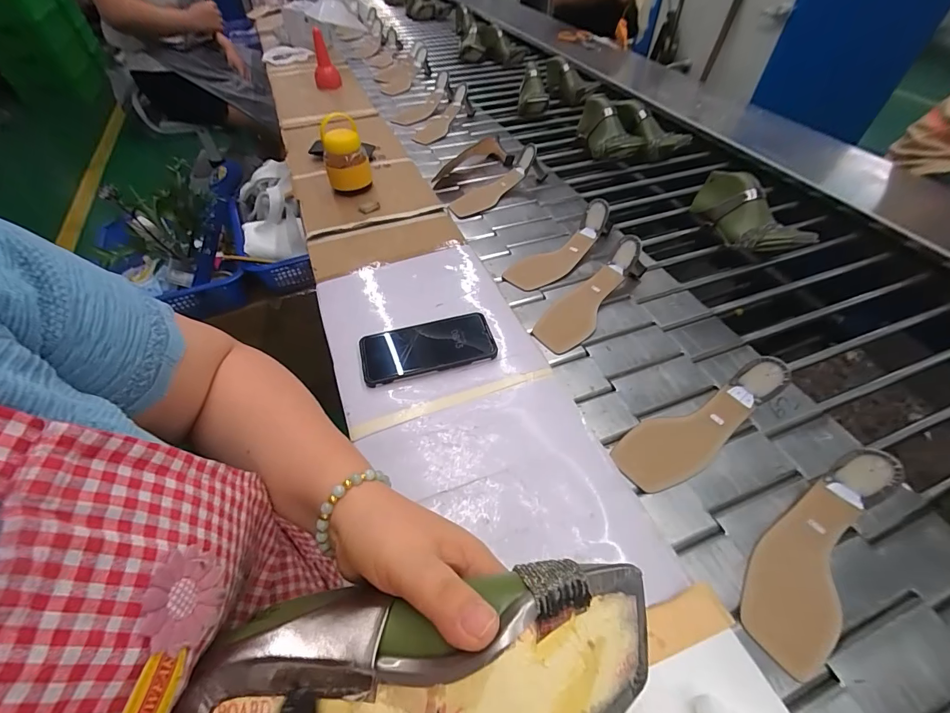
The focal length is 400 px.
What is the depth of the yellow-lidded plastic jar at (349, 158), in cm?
73.7
